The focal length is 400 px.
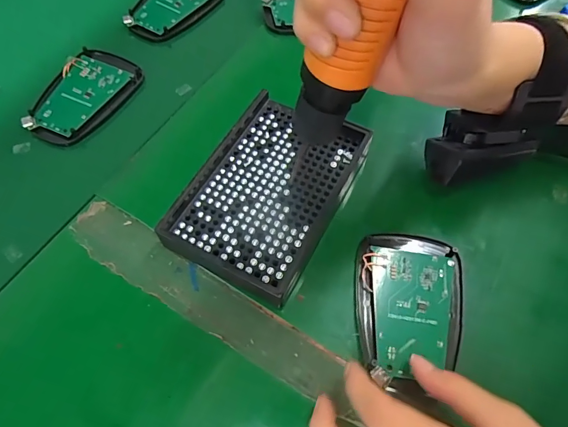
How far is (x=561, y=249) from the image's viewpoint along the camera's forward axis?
10.47 inches

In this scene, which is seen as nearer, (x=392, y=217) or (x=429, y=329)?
(x=429, y=329)

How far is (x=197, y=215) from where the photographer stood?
260 mm

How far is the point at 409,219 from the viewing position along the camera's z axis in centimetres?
29.5

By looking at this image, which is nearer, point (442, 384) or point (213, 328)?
point (442, 384)

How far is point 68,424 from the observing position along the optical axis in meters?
0.226

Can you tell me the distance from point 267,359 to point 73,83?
275 millimetres

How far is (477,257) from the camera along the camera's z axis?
0.266 meters

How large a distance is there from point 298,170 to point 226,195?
2.09 inches

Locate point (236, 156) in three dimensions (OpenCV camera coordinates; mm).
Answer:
(-34, -41, 284)

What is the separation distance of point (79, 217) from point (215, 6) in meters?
0.247

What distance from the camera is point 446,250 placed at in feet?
0.851

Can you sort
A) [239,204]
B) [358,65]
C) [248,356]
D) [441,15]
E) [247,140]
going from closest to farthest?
1. [441,15]
2. [358,65]
3. [248,356]
4. [239,204]
5. [247,140]

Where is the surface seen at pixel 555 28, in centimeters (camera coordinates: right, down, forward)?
(13.9, -9.5, 20.4)

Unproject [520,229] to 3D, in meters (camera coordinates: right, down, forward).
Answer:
(0.162, 0.011, 0.273)

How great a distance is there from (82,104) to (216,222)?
0.165 metres

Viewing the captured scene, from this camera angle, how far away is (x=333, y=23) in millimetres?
152

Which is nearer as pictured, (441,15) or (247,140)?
(441,15)

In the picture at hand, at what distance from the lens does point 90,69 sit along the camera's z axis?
0.339 metres

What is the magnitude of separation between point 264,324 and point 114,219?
0.424ft

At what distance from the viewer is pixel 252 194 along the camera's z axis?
0.268m

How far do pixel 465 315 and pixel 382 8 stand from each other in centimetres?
18.5

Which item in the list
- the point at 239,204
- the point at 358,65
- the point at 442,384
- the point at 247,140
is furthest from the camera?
the point at 247,140
